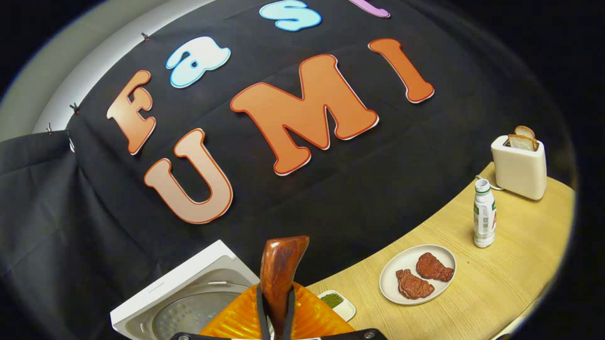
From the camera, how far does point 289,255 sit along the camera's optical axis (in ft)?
0.353

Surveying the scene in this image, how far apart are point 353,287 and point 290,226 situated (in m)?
0.293

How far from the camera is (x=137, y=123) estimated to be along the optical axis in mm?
537

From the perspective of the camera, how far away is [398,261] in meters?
0.462

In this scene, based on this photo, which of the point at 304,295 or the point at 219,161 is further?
the point at 219,161

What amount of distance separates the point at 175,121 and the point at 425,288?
2.933 ft

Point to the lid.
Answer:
(184, 307)

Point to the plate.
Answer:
(394,288)

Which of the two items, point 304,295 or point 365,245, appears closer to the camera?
point 304,295

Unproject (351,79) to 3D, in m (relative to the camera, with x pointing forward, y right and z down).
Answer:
(0.540, 0.156, -0.313)

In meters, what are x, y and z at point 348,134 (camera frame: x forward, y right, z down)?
(0.564, 0.136, -0.119)

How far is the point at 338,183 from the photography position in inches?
23.14

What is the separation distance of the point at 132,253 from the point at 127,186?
1.164 ft

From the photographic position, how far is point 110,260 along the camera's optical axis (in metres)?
0.430

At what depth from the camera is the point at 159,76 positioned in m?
0.515

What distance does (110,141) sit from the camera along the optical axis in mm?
543

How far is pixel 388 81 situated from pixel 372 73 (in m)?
0.056

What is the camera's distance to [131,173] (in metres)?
0.568

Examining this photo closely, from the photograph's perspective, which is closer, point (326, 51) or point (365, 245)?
point (326, 51)
